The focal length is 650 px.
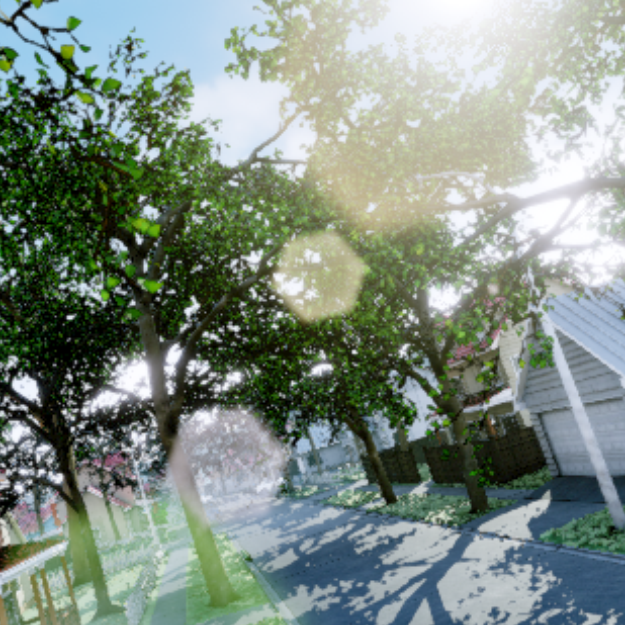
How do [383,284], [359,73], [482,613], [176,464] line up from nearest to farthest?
[383,284], [482,613], [176,464], [359,73]

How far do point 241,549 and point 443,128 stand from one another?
83.6 ft

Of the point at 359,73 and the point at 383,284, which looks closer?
the point at 383,284

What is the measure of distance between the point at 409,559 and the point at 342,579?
2206 mm

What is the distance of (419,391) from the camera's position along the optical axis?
7534 centimetres

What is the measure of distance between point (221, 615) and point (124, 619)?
582 cm

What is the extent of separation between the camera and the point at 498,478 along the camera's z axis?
95.3ft

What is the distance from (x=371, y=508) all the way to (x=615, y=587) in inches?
915

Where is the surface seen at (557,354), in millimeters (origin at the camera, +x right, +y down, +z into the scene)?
(6224, 1180, 16932)

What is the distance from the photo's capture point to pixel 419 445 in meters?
51.0

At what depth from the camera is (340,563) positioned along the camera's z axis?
2264 centimetres

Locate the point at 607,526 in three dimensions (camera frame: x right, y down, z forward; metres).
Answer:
(7.32, 5.43, 16.22)

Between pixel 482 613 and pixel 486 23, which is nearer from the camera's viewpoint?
pixel 486 23

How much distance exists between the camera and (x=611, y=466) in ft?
69.8

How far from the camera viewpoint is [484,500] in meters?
24.3

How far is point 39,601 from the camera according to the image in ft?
55.4

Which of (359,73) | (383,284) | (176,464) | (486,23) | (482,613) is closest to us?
(486,23)

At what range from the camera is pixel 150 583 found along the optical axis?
2893 cm

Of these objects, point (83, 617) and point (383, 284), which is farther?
point (83, 617)

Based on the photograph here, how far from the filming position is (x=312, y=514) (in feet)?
134

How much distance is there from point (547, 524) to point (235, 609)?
391 inches

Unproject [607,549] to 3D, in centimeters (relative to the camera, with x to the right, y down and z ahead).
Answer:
(689, 563, 1522)

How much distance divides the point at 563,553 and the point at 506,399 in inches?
797
